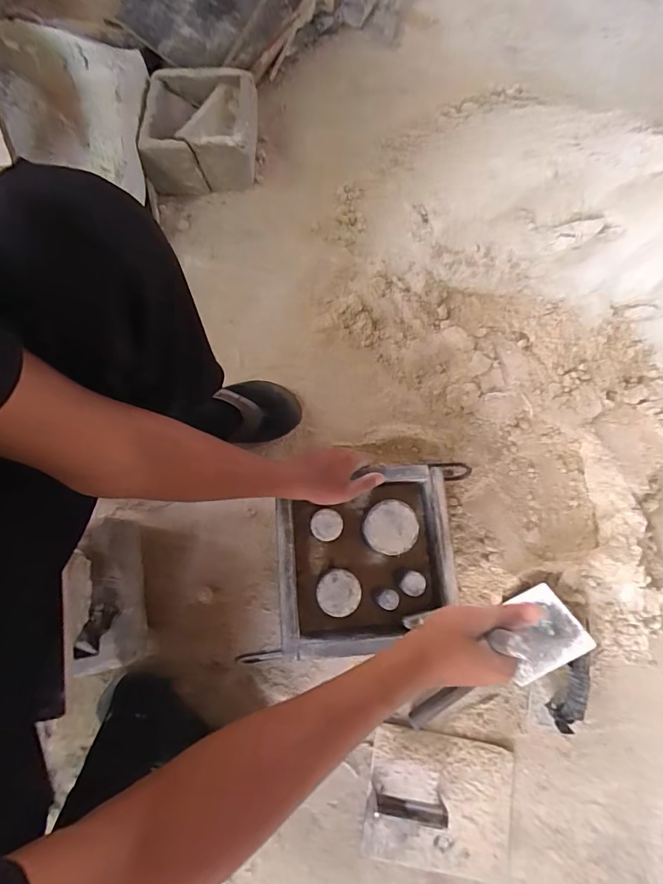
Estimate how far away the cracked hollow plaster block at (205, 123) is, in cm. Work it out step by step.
Edge pixels: (198, 68), (198, 196)
Physical size ≈ 24.8 cm
Size in pixels = 196 - 68 = 128 px
Focal length ≈ 430 px
Distance from the camera = focal length * physical size / size in pixels = 430 * 24.8 / 128 = 83.3 cm
